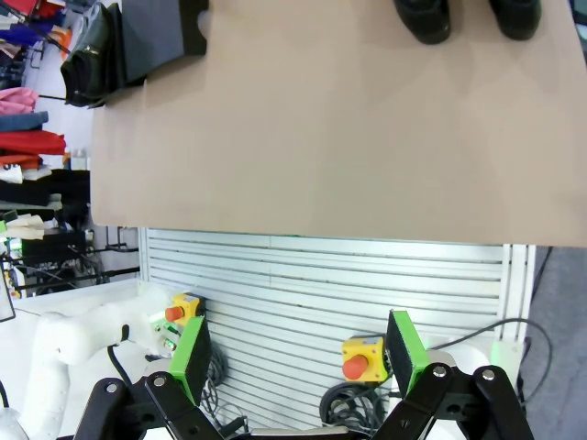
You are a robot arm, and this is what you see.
Depth of the spot at pixel (167, 93) from the viewer?
1. 1.382m
2. 0.683m
Answer: 2. 0.683m
Tell me whether the spot at pixel (314, 186) is closer to the camera than the spot at pixel (443, 87).
1. No
2. Yes
Answer: 1. No
From where the camera is, is the spot at pixel (126, 256) the more distant one compared to the spot at pixel (227, 81)?
1. No
2. Yes
Answer: 2. Yes
What's the distance from my viewpoint to the spot at pixel (324, 16)?
1. 0.474m
2. 0.963m
Answer: 1. 0.474m
Find the depth of the spot at pixel (283, 84).
1. 0.341m
2. 0.524m
3. 0.222m
Answer: 2. 0.524m
